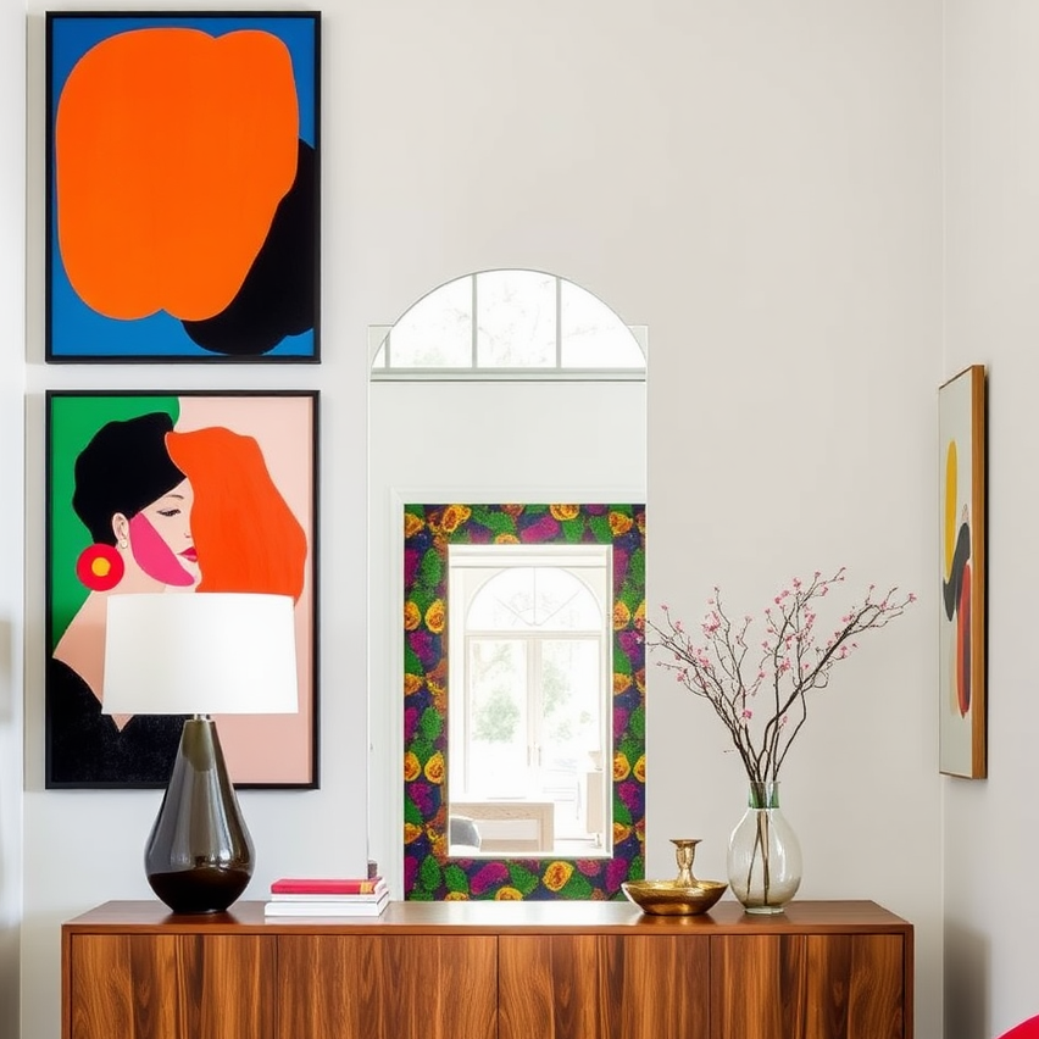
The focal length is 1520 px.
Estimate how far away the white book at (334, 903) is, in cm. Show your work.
Edge pixels: (264, 911), (390, 898)
True span ≈ 28.7 cm
Span in pixels = sqrt((390 - 264)^2 + (911 - 898)^2) = 127 px
Depth = focal length * true span / span in pixels = 1520 * 28.7 / 127 = 343.5 cm
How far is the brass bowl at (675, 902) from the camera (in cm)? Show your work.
Edge pixels: (623, 888), (727, 888)
True span ≈ 23.6 cm
Span in pixels = 727 - 623 = 104 px
Depth = focal length * true span / span in pixels = 1520 * 23.6 / 104 = 344.9 cm
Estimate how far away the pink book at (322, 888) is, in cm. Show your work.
Edge pixels: (270, 888), (387, 887)
True span ≈ 26.9 cm
Span in pixels = sqrt((387 - 270)^2 + (888 - 887)^2) = 117 px
Depth = focal length * true span / span in pixels = 1520 * 26.9 / 117 = 349.5 cm
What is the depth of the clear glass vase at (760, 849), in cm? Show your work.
Edge pixels: (765, 785), (764, 915)
True span ≈ 30.0 cm
Span in pixels = sqrt((765 - 764)^2 + (915 - 785)^2) = 130 px
Depth = focal length * true span / span in pixels = 1520 * 30.0 / 130 = 350.8 cm
